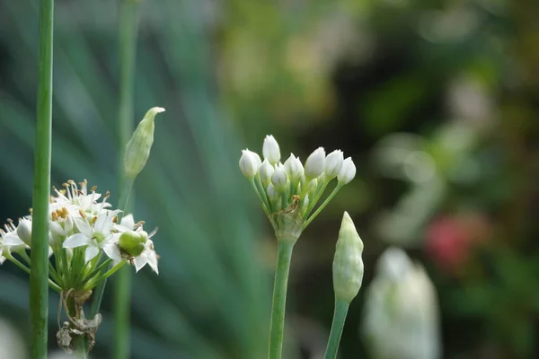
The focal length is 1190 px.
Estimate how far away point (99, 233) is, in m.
0.271
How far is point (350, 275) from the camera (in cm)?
27.5
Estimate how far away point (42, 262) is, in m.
0.242
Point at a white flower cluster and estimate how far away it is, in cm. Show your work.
Location: (295, 179)
Endpoints: (242, 172), (351, 179)
Span in the image = √((351 - 242)² + (179 - 172)²) = 109 px
Physical span ≈ 2.6 cm
Depth = focal length × physical span / span in the image = 1190 × 2.6 / 109 = 28.4 cm
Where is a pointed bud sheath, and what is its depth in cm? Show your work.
Location: (348, 261)
Endpoints: (347, 302), (348, 214)
Span in the image = √((348 - 347)² + (302 - 214)²) = 88 px
Physical span ≈ 2.0 cm
Depth = focal length × physical span / span in the image = 1190 × 2.0 / 88 = 27.0 cm
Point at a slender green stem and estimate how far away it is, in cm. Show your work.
Location: (322, 205)
Endpoints: (302, 229), (340, 185)
Span in the image = √((340 - 302)² + (229 - 185)²) = 58 px
Physical span ≈ 1.4 cm
Depth = focal length × physical span / span in the image = 1190 × 1.4 / 58 = 28.7 cm
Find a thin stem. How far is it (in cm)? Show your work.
Location: (29, 272)
Endpoints: (6, 256), (61, 291)
Span in the image = √((61 - 6)² + (291 - 256)²) = 65 px
Physical span ≈ 1.4 cm
Depth = focal length × physical span / span in the image = 1190 × 1.4 / 65 = 25.6 cm
